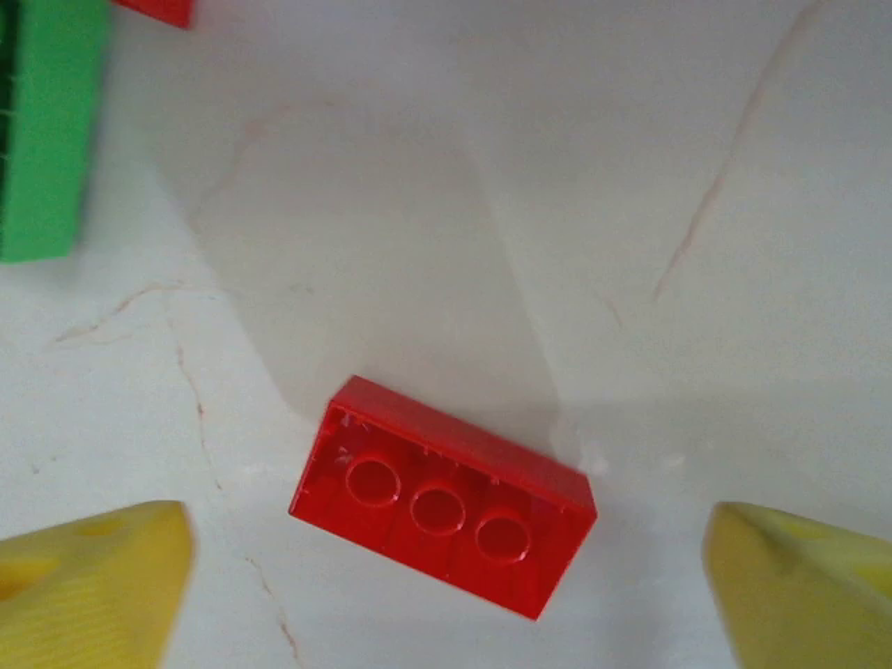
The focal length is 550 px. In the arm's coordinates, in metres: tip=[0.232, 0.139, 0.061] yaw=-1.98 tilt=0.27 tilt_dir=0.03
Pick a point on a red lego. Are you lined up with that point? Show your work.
Red lego: at (404, 480)
Going straight down, the gripper lands at: (467, 451)
Error right in the image ≈ -0.016 m
Error up in the image ≈ -0.009 m
Image right, in the arm's axes = (cos(yaw), sin(yaw)) = (cos(-1.98), sin(-1.98)) = (-0.398, -0.917)
Image up, in the arm's axes = (-sin(yaw), cos(yaw)) = (0.917, -0.398)
Move = error right · image right + error up · image up = -0.016 · (-0.398, -0.917) + (-0.009) · (0.917, -0.398) = (-0.002, 0.018) m
Goal = tip + move = (0.232, 0.139) + (-0.002, 0.018) = (0.230, 0.157) m
Distance to move = √((-0.002)² + 0.018²) = 0.018 m
Lined up (within 0.02 m)? 0.018 < 0.02, so yes
